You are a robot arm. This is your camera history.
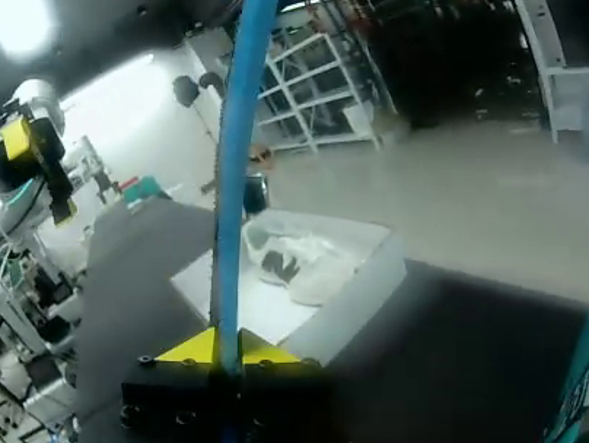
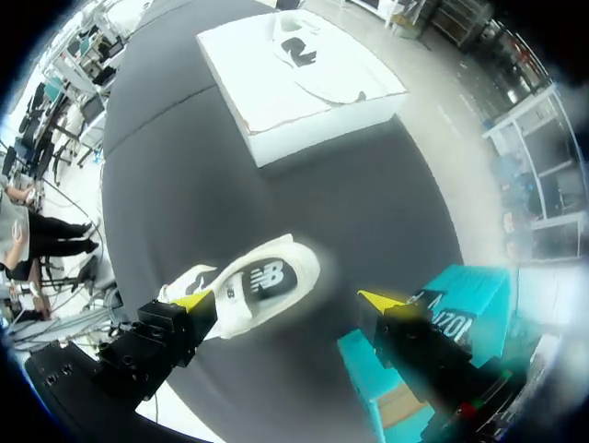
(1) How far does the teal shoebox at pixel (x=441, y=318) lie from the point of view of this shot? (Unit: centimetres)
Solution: 17.2
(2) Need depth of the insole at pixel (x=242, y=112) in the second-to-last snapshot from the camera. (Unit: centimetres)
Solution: 7.5
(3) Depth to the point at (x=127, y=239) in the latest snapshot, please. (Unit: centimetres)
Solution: 29.4
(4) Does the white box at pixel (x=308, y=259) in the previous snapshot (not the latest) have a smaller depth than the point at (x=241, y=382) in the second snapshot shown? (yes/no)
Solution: No
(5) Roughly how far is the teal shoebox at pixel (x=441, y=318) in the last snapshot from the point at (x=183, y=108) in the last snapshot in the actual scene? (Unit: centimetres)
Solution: 59.5
